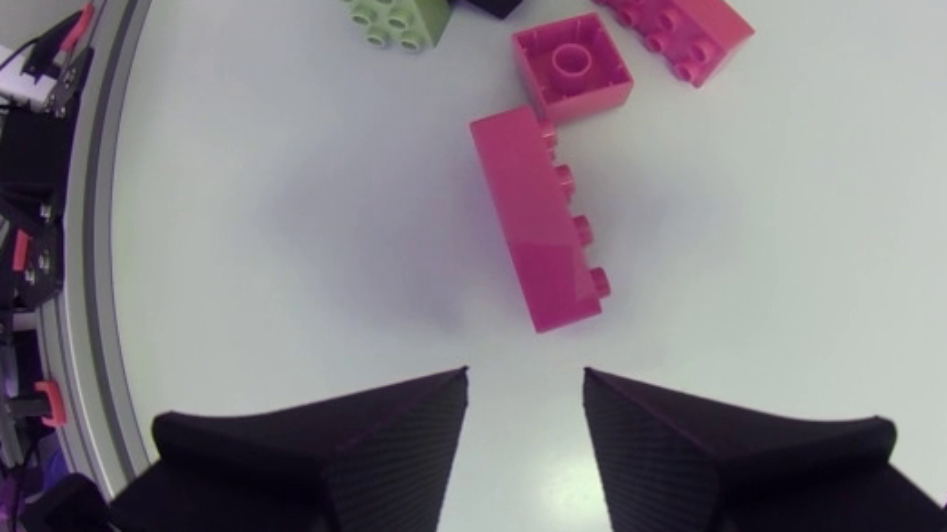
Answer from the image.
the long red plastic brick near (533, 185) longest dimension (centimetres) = 6.3
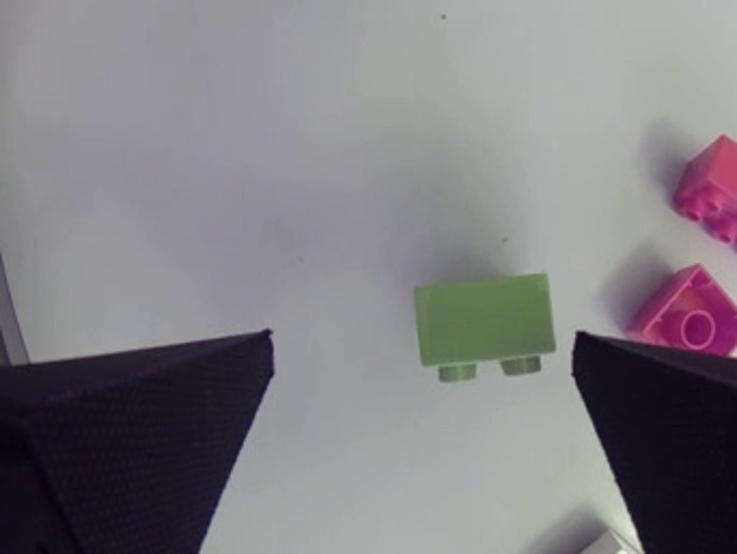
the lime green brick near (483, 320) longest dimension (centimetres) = 3.1
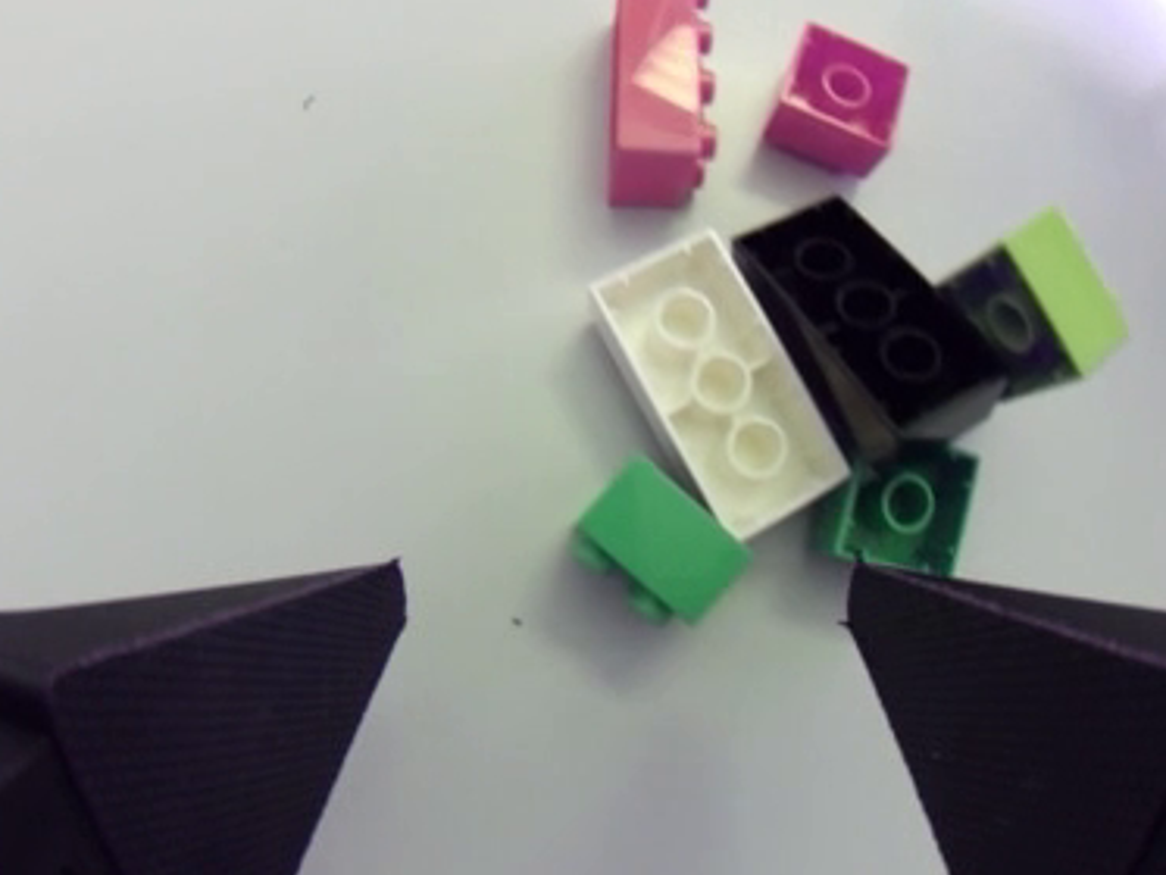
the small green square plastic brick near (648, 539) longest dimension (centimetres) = 3.0
